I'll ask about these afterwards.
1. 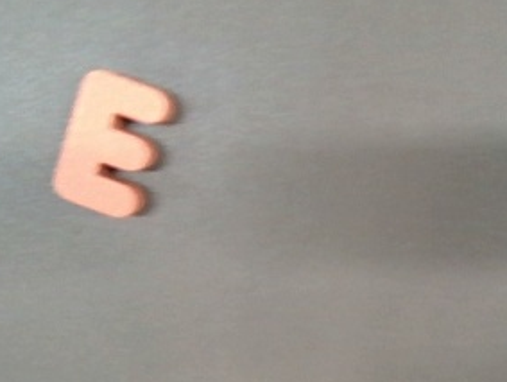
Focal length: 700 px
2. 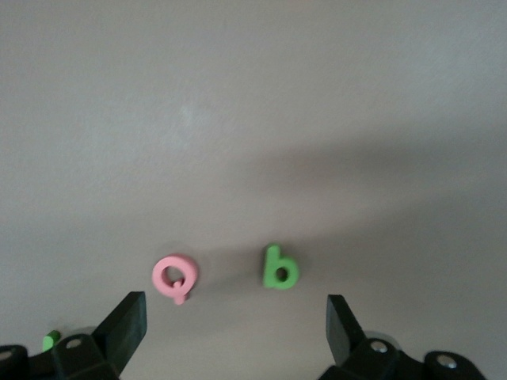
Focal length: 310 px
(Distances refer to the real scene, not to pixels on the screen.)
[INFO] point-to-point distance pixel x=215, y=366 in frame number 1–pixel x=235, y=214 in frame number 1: 3.9 cm
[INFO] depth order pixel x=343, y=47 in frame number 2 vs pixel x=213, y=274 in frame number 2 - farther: pixel x=213, y=274 in frame number 2
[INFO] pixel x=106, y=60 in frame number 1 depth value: 17.2 cm
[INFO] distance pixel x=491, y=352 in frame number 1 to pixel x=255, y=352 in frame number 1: 5.9 cm
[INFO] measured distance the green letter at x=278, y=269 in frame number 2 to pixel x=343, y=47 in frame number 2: 16.5 cm
